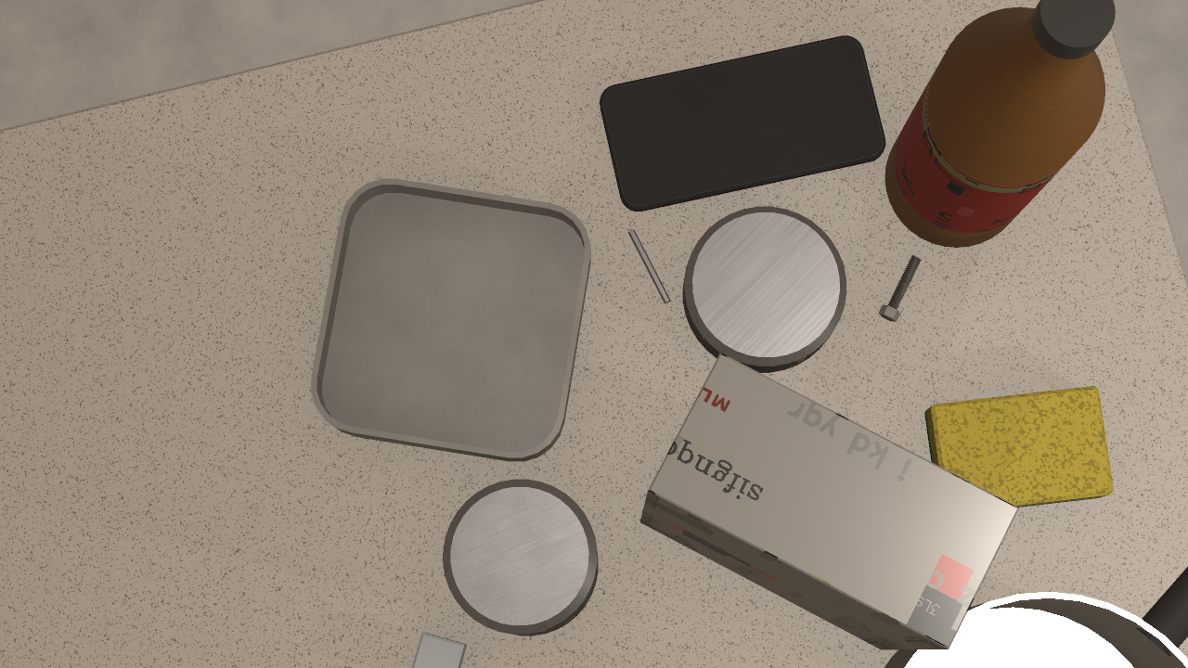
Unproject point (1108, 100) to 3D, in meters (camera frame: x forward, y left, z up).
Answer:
(1.144, -0.280, 0.127)

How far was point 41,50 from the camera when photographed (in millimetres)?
1862

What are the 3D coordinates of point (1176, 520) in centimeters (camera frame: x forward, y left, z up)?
(111.0, -30.8, -9.9)

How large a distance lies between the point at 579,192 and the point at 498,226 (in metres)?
0.048

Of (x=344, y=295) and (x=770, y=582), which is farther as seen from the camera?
(x=344, y=295)

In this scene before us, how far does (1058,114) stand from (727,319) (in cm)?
23.7

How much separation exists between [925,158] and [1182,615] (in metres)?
0.252

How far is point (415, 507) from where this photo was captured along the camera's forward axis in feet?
3.653

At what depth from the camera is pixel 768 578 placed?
3.349 feet

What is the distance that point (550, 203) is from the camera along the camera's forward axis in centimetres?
111.4

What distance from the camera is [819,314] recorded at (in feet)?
3.583

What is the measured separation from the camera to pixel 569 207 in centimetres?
113.7

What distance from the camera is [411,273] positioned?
1129mm

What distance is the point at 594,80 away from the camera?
3.766ft

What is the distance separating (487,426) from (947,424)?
242 millimetres

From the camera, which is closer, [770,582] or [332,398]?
[770,582]

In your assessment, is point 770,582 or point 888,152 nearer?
point 770,582
